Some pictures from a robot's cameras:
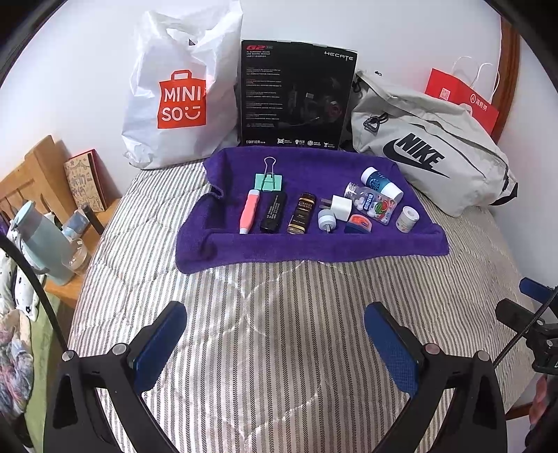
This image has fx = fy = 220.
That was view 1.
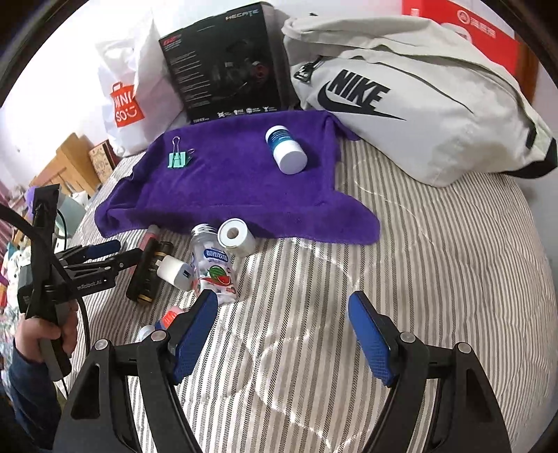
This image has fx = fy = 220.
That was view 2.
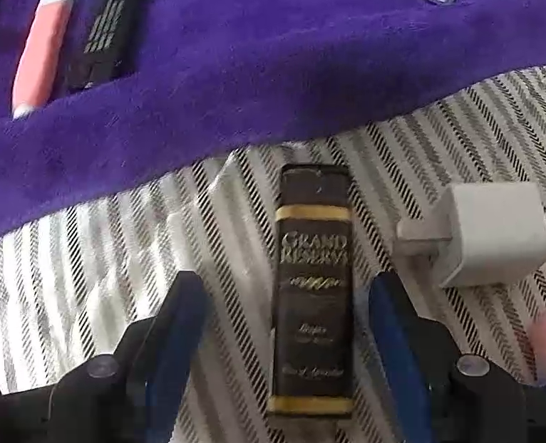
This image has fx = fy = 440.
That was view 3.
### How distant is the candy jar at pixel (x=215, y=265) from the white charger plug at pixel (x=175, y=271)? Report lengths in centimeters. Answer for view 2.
4.6

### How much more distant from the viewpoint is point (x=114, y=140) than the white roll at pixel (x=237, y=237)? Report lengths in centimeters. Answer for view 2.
17.9

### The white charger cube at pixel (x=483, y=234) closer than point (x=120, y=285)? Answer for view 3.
yes

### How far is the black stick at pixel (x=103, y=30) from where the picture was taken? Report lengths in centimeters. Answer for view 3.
15.7

